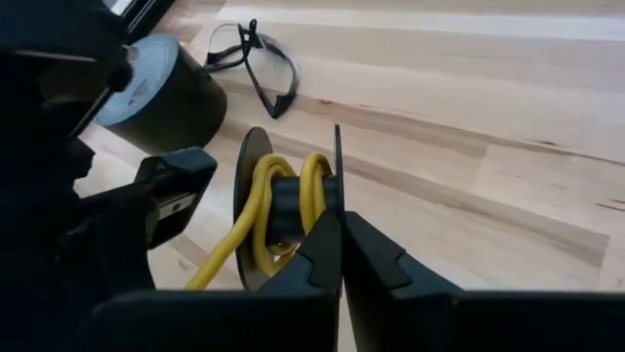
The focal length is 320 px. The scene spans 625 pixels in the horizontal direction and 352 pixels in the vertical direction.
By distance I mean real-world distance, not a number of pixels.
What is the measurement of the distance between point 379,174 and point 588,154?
12.3cm

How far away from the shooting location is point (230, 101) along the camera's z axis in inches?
13.22

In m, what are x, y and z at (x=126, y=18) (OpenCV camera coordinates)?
(-0.287, -0.242, 0.488)

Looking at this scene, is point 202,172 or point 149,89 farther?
point 149,89

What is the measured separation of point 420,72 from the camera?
25.6 centimetres

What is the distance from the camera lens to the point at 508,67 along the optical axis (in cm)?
22.8

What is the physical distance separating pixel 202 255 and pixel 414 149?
19.0 cm

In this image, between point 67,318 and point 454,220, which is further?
point 454,220

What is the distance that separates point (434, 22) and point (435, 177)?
0.481ft

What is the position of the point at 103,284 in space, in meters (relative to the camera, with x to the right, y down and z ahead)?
(-0.065, 0.034, 0.097)

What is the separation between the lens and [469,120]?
0.729 ft

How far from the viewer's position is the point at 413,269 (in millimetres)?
66

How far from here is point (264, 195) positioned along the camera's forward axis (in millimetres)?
115

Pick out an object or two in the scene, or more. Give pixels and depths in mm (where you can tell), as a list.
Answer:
- yellow cord [256,210]
- small two-disc spool [283,210]: 116 mm
- grey tape roll [161,93]: 263 mm

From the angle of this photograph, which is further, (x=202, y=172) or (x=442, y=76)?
(x=442, y=76)

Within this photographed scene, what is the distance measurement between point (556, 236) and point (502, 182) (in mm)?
40

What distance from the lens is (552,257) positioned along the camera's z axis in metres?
0.170

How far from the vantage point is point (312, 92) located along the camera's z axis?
295 mm
